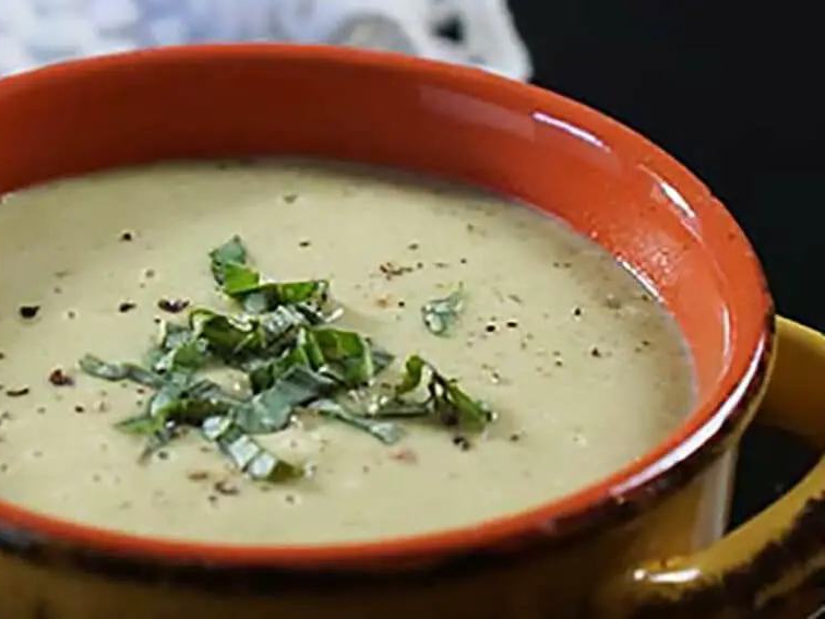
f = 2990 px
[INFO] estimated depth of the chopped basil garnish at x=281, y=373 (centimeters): 39.3
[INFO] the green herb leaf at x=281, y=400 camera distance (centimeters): 39.0
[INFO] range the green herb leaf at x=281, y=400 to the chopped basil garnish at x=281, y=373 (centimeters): 0.5
